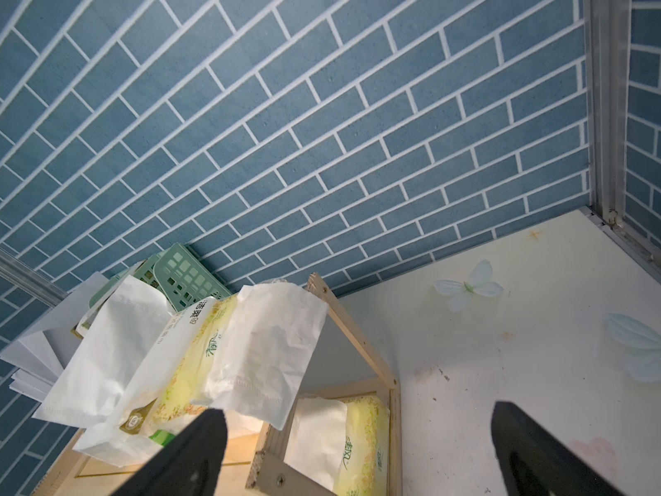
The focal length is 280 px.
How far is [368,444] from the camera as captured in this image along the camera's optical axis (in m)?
0.303

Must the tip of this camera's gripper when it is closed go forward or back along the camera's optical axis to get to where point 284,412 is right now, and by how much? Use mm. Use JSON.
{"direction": "forward", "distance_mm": 103}

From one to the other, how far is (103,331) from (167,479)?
285 millimetres

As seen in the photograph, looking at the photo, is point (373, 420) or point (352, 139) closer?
point (373, 420)

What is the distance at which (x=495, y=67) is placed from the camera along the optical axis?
38.4 centimetres

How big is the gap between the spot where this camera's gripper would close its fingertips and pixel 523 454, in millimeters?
50

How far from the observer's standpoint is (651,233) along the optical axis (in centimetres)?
39.2

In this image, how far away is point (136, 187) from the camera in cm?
57.2

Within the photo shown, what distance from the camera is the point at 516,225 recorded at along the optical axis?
0.514m

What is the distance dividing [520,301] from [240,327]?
397mm

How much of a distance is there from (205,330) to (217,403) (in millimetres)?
101

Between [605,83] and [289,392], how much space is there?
0.530 metres

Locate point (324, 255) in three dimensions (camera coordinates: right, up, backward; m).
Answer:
(-0.009, -0.016, -0.611)

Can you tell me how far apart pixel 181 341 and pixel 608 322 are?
0.495 meters

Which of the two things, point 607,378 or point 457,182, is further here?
point 457,182

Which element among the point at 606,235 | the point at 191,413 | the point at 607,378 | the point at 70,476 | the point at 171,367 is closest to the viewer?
the point at 191,413

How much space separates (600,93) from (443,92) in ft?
0.699

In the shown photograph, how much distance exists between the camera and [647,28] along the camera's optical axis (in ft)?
0.971

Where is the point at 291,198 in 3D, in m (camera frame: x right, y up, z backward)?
(-0.071, 0.087, -0.541)

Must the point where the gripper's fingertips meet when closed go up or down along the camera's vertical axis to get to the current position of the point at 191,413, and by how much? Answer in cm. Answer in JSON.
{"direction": "down", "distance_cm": 6.1}

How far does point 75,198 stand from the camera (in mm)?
605

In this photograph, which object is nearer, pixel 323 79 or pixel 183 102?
pixel 323 79

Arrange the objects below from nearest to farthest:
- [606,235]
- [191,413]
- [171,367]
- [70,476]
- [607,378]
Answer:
[191,413] < [171,367] < [607,378] < [70,476] < [606,235]

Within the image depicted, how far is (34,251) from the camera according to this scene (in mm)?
709

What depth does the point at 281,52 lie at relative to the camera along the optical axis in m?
0.411

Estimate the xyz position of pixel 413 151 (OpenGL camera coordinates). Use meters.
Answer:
(0.142, 0.150, -0.461)

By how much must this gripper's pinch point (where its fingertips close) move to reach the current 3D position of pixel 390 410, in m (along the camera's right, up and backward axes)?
(0.076, -0.155, -0.277)
